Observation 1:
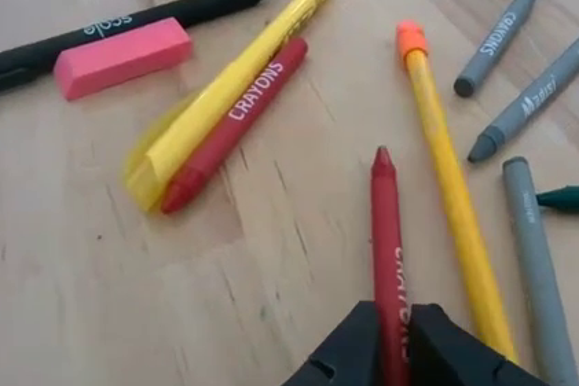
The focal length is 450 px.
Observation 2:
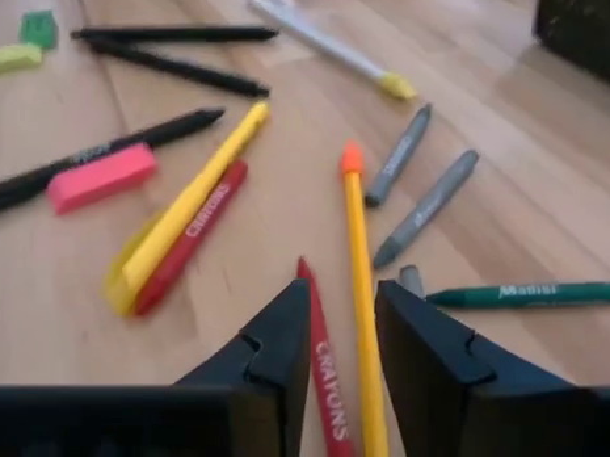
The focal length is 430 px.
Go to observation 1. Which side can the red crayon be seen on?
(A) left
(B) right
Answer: B
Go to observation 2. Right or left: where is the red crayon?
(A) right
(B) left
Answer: B
